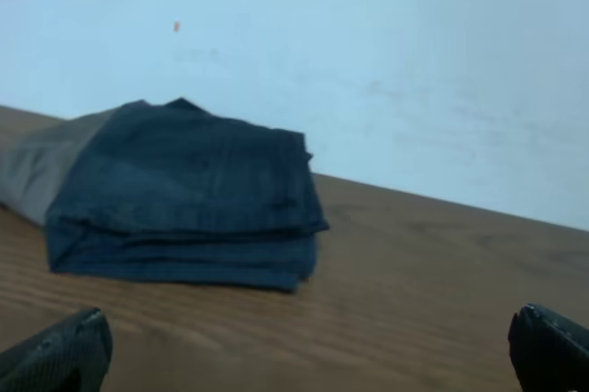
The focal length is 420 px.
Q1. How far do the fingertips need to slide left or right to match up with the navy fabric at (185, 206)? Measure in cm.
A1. left: 11.5 cm

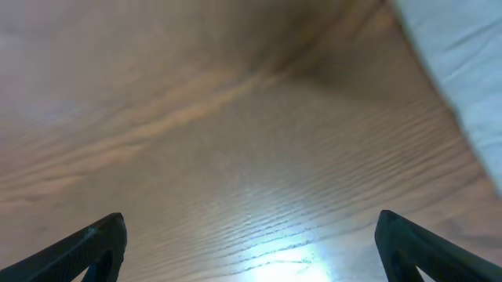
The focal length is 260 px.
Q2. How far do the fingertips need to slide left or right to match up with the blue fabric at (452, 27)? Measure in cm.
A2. right: 17.3 cm

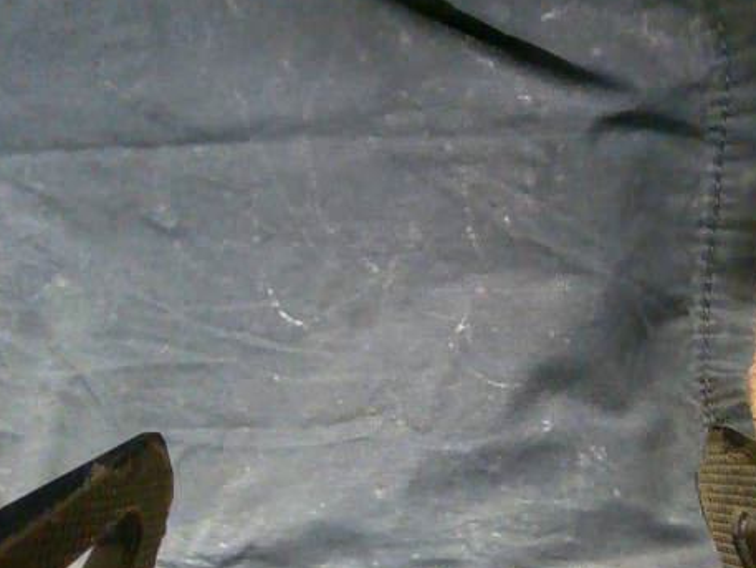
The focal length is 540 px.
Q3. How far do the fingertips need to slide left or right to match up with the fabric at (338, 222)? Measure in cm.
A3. left: 2.9 cm

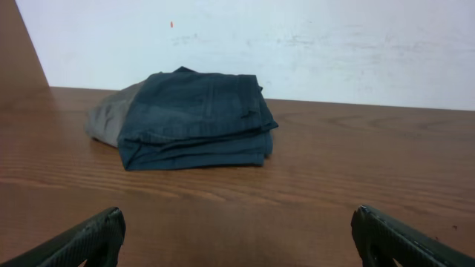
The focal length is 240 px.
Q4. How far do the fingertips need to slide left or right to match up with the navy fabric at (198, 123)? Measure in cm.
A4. left: 6.4 cm

